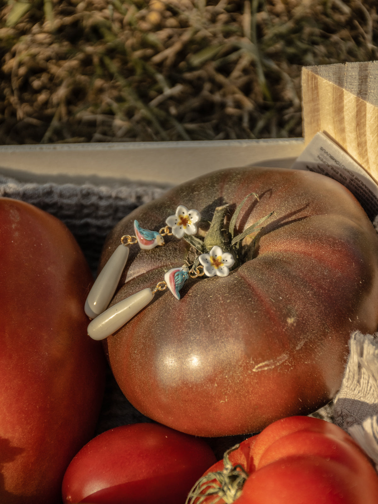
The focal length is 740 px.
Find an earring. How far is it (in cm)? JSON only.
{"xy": [146, 294], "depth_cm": 27.3}
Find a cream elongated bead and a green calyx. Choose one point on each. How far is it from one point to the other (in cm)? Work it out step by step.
Cream elongated bead: at (106, 283), depth ≈ 29.0 cm
Green calyx: at (227, 231), depth ≈ 29.0 cm
Difference in the image plane ≈ 5.2 cm
Depth difference = 29.0 - 29.0 = 0.0 cm
Straight-line distance = √(difference in the image plane² + depth difference²) = √(5.2² + 0.0²) = 5.2 cm
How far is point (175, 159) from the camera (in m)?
0.371
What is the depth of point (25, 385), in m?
0.269
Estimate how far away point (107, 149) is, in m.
0.366
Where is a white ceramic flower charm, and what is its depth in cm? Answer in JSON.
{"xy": [183, 221], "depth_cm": 28.5}
